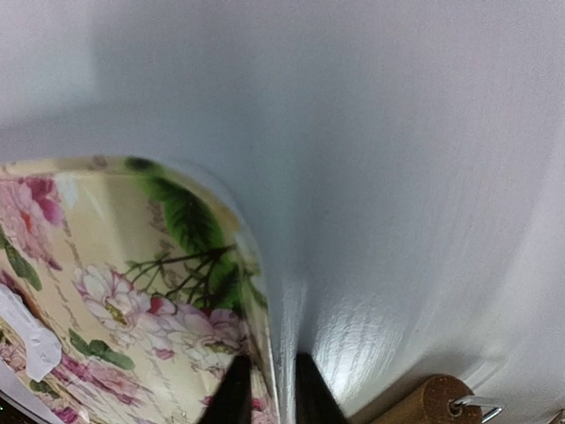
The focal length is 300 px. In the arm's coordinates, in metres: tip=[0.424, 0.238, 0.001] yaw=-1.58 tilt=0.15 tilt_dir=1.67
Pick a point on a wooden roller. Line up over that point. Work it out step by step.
Wooden roller: pixel (426, 406)
Going straight down, the gripper lands at: (282, 364)
Error right in the picture ≈ 0.049 m
Error up in the picture ≈ -0.003 m
Picture right, in the arm's axes = (cos(yaw), sin(yaw)) = (cos(-1.58), sin(-1.58)) = (-0.009, -1.000)
Picture up, in the arm's axes = (-sin(yaw), cos(yaw)) = (1.000, -0.009)
Move = error right × picture right + error up × picture up = 0.049 × (-0.009, -1.000) + (-0.003) × (1.000, -0.009) = (-0.003, -0.049) m
Target = tip + move = (0.424, 0.238) + (-0.003, -0.049) = (0.421, 0.189) m
Distance to move = √((-0.003)² + (-0.049)²) = 0.049 m
Lined up before moving (within 0.02 m)? 0.049 ≥ 0.02, so no
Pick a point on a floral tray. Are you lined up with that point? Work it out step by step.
Floral tray: pixel (124, 255)
Going straight down, the gripper lands at: (282, 364)
Error right in the picture ≈ -0.044 m
Error up in the picture ≈ 0.043 m
Picture right, in the arm's axes = (cos(yaw), sin(yaw)) = (cos(-1.58), sin(-1.58)) = (-0.009, -1.000)
Picture up, in the arm's axes = (-sin(yaw), cos(yaw)) = (1.000, -0.009)
Move = error right × picture right + error up × picture up = -0.044 × (-0.009, -1.000) + 0.043 × (1.000, -0.009) = (0.043, 0.044) m
Target = tip + move = (0.424, 0.238) + (0.043, 0.044) = (0.467, 0.282) m
Distance to move = √(0.043² + 0.044²) = 0.062 m
Lined up (within 0.02 m)? 0.062 ≥ 0.02, so no
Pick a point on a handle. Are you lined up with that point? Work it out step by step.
Handle: pixel (44, 353)
Going straight down, the gripper lands at: (282, 364)
Error right in the picture ≈ -0.120 m
Error up in the picture ≈ -0.025 m, ignoring height (the point only appears above the landing spot because of the viewpoint)
Picture right, in the arm's axes = (cos(yaw), sin(yaw)) = (cos(-1.58), sin(-1.58)) = (-0.009, -1.000)
Picture up, in the arm's axes = (-sin(yaw), cos(yaw)) = (1.000, -0.009)
Move = error right × picture right + error up × picture up = -0.120 × (-0.009, -1.000) + (-0.025) × (1.000, -0.009) = (-0.024, 0.120) m
Target = tip + move = (0.424, 0.238) + (-0.024, 0.120) = (0.400, 0.358) m
Distance to move = √((-0.024)² + 0.120²) = 0.122 m
Lined up (within 0.02 m)? 0.122 ≥ 0.02, so no
